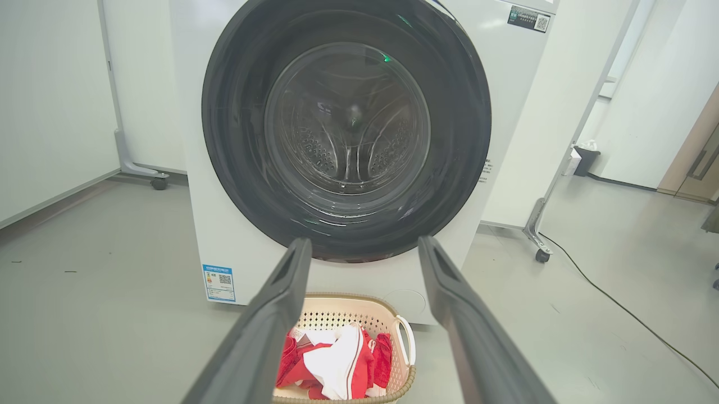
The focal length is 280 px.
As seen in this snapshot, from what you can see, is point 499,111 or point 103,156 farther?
point 103,156

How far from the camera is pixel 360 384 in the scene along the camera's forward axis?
1.402 feet

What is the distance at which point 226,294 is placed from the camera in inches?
22.69

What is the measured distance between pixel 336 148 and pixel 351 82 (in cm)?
10.9

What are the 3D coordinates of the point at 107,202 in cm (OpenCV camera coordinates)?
(-79.6, 2.9, 83.7)

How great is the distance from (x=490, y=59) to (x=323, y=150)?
0.28 metres

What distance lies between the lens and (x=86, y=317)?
0.52 meters

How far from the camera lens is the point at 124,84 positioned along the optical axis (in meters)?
0.90

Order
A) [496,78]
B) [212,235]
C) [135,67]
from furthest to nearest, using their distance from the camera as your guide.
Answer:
[135,67], [212,235], [496,78]

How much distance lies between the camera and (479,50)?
358 millimetres

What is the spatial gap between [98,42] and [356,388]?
47.23 inches

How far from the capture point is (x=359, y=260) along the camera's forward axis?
492 mm

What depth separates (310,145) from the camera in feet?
1.53

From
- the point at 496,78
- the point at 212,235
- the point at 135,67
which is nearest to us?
the point at 496,78

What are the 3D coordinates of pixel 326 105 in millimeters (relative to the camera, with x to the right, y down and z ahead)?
(-52, -139, 437)

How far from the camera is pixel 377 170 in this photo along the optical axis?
0.46m

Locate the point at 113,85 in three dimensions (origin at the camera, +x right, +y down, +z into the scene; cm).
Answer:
(-84.4, -37.0, 90.6)

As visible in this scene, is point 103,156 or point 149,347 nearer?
point 149,347

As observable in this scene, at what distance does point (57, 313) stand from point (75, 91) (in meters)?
0.67

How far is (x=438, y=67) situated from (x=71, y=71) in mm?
1049

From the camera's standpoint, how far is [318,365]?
436mm

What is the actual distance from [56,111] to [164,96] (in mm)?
289
